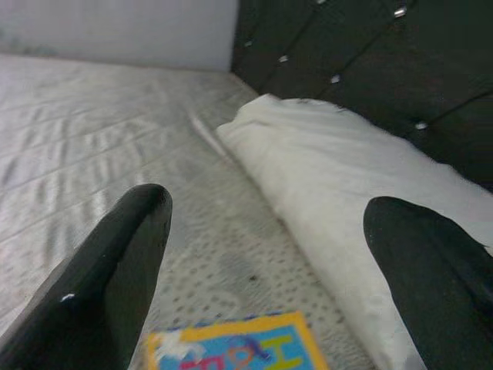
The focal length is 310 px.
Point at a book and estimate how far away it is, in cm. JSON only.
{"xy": [238, 346], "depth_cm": 34.2}
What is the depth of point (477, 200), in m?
0.420
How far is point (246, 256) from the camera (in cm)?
47.3
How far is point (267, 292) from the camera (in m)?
0.423
